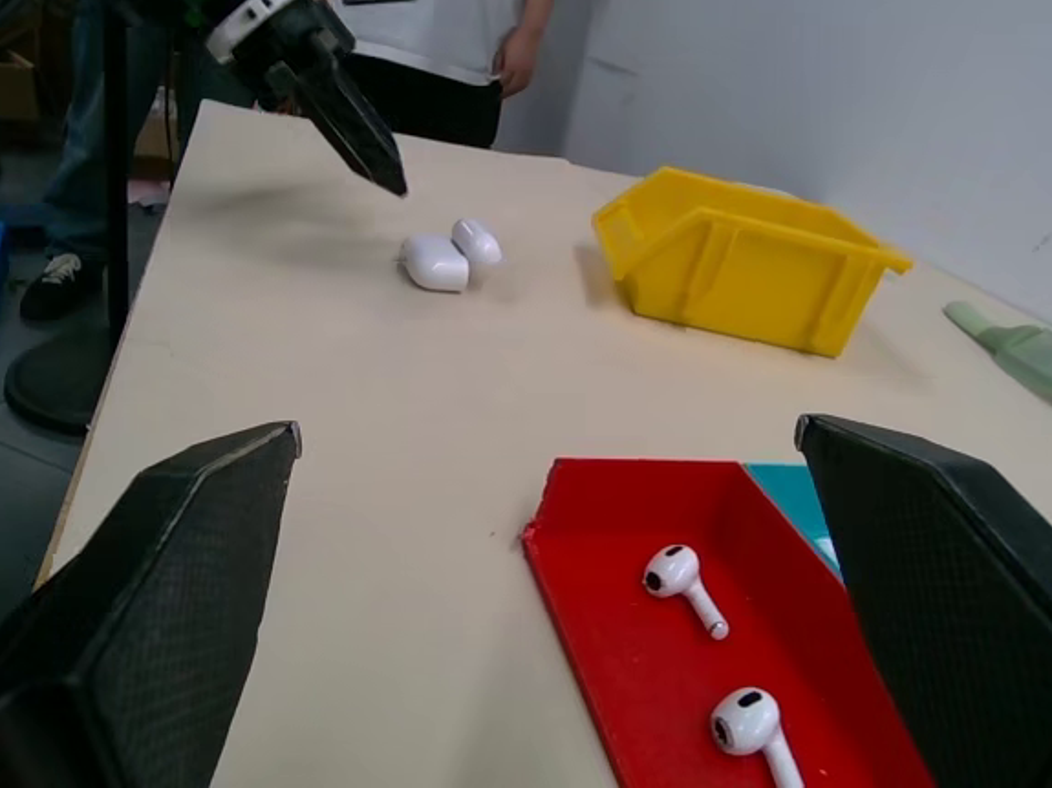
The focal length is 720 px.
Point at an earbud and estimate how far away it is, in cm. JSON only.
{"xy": [747, 719], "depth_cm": 18.1}
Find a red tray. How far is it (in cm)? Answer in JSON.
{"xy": [654, 677], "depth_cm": 20.6}
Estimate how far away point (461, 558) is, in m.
0.247
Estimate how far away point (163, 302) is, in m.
0.347
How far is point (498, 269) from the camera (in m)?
0.498
